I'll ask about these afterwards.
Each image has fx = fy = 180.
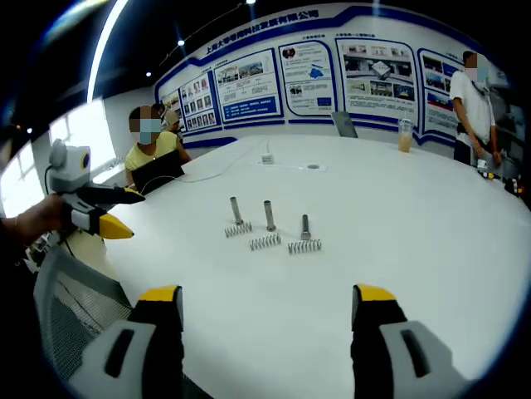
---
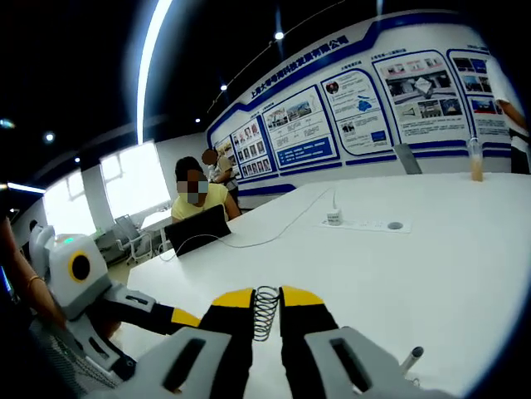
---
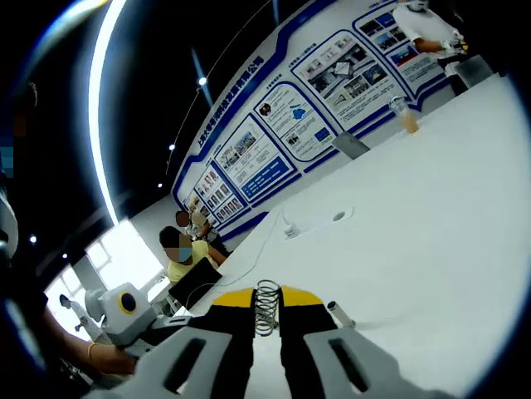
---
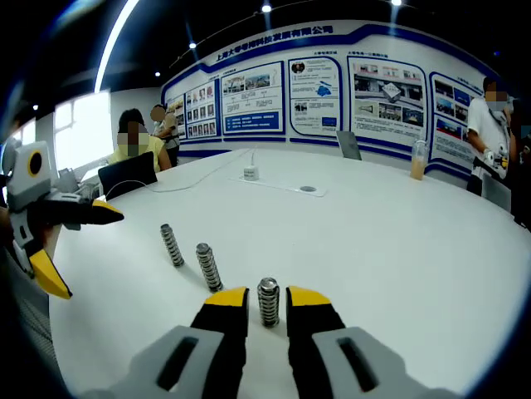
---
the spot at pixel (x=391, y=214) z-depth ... 304 millimetres
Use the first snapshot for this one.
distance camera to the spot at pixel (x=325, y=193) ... 409 millimetres
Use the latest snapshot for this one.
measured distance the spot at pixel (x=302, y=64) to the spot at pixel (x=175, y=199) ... 2246 millimetres
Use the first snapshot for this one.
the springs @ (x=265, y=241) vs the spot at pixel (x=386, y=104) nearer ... the springs @ (x=265, y=241)
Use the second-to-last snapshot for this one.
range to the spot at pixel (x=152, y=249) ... 3859 millimetres
